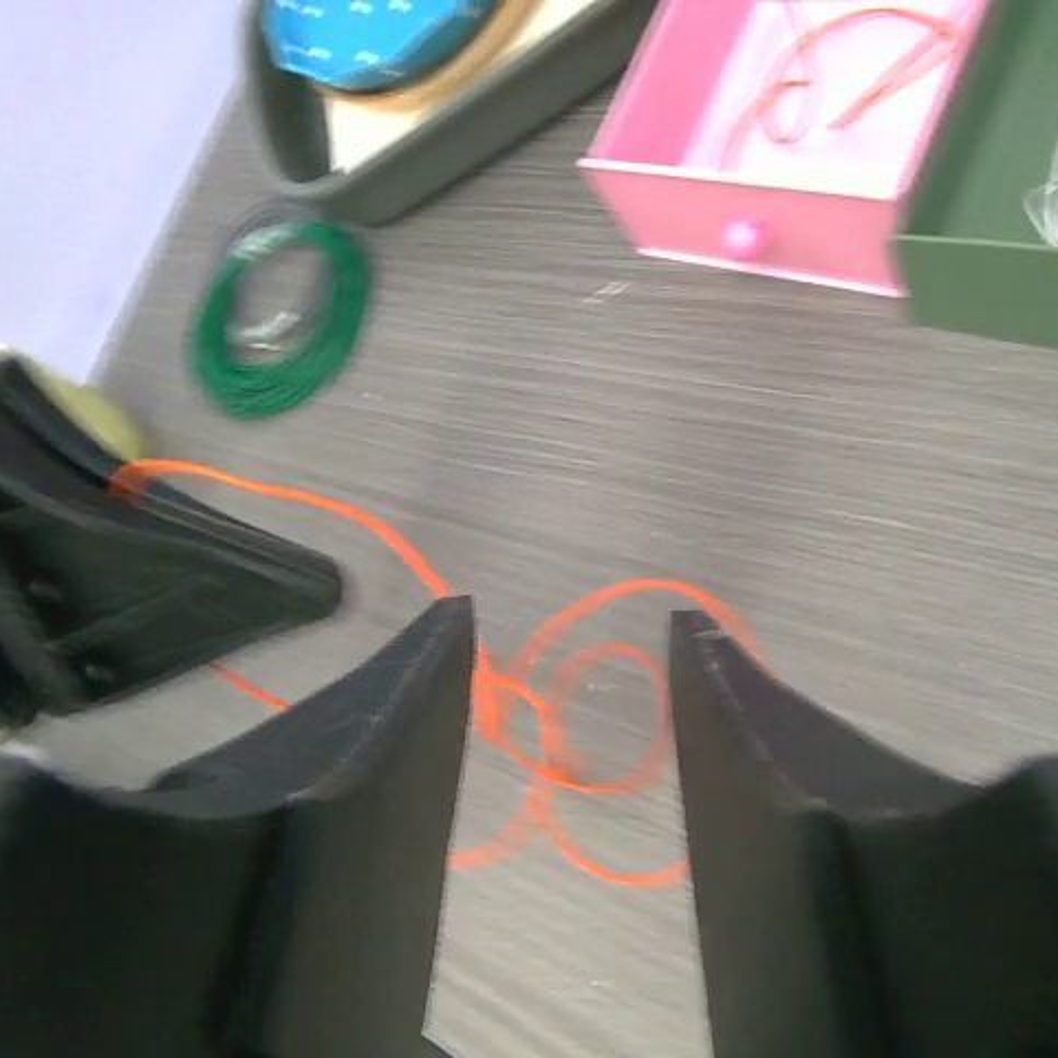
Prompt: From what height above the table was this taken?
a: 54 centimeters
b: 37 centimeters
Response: b: 37 centimeters

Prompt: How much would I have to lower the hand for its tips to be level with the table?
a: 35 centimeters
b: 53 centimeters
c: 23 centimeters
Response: c: 23 centimeters

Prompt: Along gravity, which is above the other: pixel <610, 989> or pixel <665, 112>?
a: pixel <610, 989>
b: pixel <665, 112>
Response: b: pixel <665, 112>

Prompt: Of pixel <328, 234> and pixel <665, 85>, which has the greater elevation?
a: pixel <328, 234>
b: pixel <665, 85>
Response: b: pixel <665, 85>

